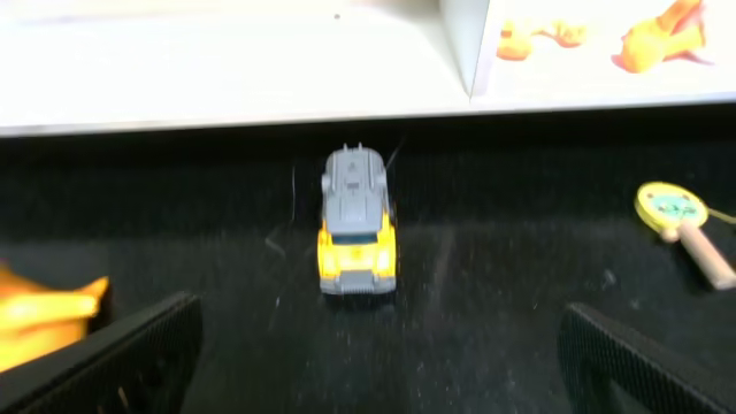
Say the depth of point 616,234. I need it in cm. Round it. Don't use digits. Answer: thirty-two centimetres
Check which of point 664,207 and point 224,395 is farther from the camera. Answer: point 664,207
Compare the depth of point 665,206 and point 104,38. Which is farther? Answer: point 104,38
